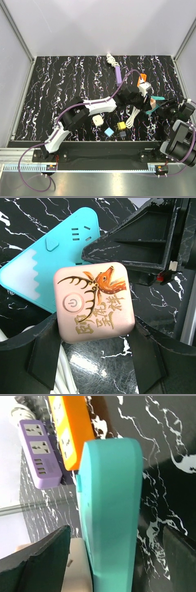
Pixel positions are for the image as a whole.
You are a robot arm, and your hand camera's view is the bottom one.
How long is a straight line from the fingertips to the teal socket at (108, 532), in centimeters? 2.0 cm
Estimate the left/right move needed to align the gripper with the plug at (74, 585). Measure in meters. Left by 0.029 m
